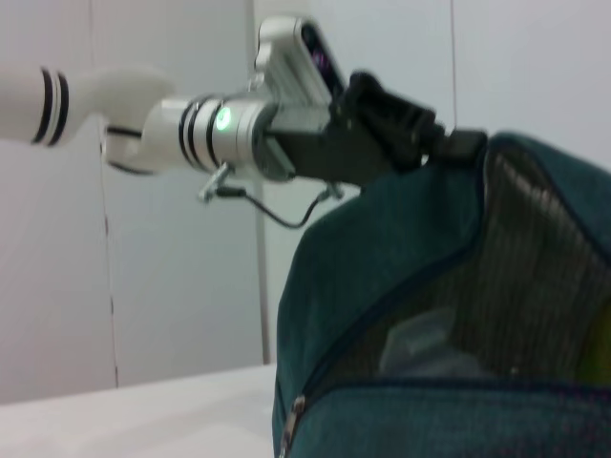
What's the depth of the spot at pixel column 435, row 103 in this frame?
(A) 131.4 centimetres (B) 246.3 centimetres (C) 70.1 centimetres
C
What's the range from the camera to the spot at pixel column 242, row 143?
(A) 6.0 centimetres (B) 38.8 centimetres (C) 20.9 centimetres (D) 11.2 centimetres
B
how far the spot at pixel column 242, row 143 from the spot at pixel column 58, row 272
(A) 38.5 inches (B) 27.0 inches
A
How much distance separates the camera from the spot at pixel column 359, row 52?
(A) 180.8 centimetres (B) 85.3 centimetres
B
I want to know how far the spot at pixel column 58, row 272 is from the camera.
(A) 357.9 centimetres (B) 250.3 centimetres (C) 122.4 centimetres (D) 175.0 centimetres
C
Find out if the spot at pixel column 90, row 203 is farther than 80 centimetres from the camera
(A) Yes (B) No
A
